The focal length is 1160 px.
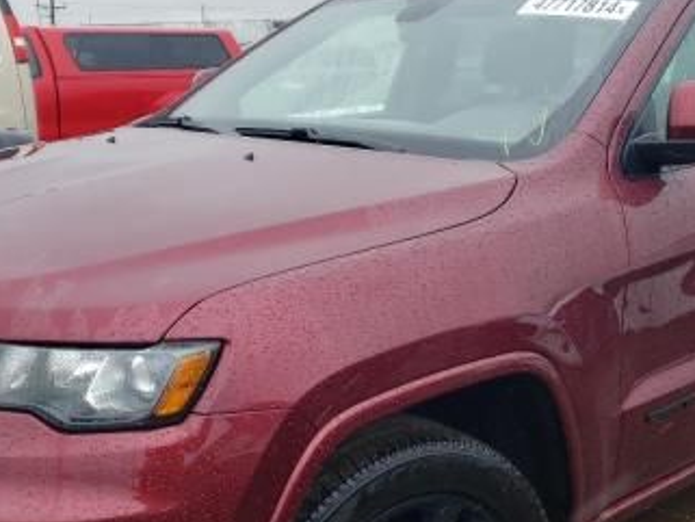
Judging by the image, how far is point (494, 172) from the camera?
2490 mm

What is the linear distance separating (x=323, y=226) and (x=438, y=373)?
350mm

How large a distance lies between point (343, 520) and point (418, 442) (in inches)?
9.5

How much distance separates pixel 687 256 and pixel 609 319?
34 cm

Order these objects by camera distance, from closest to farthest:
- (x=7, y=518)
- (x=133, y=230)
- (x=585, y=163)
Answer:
(x=7, y=518)
(x=133, y=230)
(x=585, y=163)

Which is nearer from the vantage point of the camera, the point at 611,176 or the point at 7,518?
the point at 7,518

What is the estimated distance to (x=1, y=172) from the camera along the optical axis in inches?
107

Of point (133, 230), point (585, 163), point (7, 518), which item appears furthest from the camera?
point (585, 163)

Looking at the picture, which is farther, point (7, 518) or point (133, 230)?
point (133, 230)

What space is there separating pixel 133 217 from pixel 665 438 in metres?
1.41

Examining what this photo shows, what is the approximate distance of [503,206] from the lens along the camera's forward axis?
2.40m

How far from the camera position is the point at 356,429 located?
2.05 meters

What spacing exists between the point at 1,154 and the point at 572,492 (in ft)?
5.56

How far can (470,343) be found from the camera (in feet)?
7.28

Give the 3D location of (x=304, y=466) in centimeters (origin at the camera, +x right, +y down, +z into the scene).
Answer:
(-7, 35, 196)

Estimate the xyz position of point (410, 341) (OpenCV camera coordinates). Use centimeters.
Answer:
(11, 15, 211)

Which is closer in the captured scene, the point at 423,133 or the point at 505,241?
the point at 505,241

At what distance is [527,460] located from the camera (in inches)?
101

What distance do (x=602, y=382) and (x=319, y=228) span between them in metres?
0.78

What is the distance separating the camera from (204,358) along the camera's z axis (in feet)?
6.22

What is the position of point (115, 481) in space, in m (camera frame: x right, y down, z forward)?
(-0.37, 0.35, 1.82)

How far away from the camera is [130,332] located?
188cm

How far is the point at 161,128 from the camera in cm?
327
